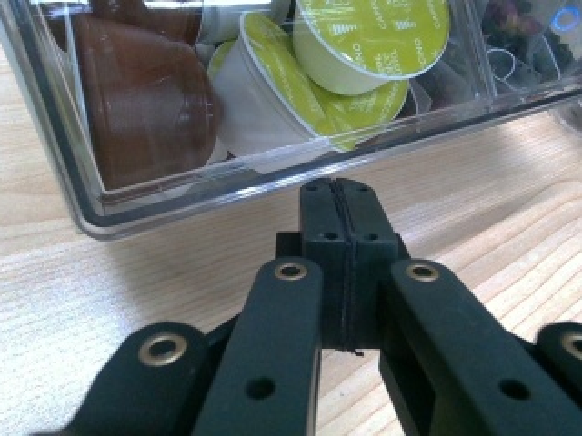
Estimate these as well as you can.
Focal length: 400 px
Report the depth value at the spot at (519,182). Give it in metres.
0.238 metres.
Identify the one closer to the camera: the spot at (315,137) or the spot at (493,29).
The spot at (315,137).
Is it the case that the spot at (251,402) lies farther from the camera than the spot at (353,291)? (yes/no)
No.
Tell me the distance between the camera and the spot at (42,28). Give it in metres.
0.082 metres.
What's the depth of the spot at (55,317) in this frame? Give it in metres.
0.139 metres.
